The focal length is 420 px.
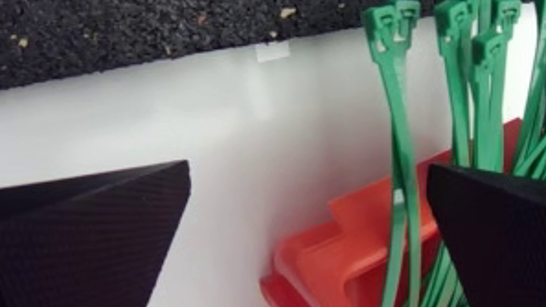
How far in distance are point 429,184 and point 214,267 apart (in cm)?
11.5

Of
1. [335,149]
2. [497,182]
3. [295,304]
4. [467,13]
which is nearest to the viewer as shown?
[497,182]

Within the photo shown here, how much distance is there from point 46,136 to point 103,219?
0.090 meters

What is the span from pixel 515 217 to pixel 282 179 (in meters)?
0.126

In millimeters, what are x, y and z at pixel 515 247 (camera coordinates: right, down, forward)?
(44, 20, 67)

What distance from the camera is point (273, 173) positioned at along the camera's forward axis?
0.184 metres

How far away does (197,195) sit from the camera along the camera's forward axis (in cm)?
17.3

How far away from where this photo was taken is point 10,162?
13.8cm

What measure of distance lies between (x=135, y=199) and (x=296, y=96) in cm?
10.9

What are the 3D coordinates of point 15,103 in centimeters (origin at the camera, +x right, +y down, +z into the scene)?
(-9.5, -1.3, 13.3)

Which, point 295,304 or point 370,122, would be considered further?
point 370,122

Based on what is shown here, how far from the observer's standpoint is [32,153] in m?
0.141

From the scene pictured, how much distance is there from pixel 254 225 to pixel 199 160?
0.135 feet

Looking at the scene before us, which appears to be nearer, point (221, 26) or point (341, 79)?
point (221, 26)

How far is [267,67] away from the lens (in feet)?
0.551

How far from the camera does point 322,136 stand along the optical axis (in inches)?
7.41

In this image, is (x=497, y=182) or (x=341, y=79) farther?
(x=341, y=79)

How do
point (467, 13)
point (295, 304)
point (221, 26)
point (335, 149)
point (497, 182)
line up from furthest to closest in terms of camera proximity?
point (335, 149)
point (295, 304)
point (221, 26)
point (467, 13)
point (497, 182)

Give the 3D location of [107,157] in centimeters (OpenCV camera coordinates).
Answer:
(-6.4, 0.4, 15.3)

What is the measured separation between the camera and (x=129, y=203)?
8.0cm

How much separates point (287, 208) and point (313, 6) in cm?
9.1

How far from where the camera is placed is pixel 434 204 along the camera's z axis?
10.4cm

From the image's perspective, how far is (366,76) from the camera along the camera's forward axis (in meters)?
0.188
